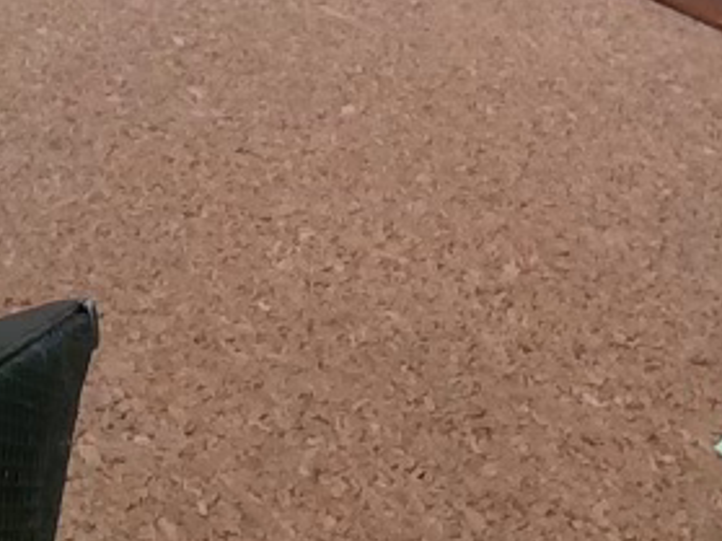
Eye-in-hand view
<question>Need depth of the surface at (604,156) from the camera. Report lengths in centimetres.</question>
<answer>Its depth is about 22.6 cm.</answer>
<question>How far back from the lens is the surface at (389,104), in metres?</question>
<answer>I'd estimate 0.239 m.</answer>
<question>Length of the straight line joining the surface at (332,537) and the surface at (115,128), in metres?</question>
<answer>Looks like 0.118 m.</answer>
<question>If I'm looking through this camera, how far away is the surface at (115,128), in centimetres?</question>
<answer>Roughly 23.0 cm.</answer>
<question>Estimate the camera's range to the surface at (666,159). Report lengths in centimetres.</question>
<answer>Maybe 22.6 cm.</answer>
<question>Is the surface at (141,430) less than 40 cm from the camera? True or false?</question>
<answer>true</answer>
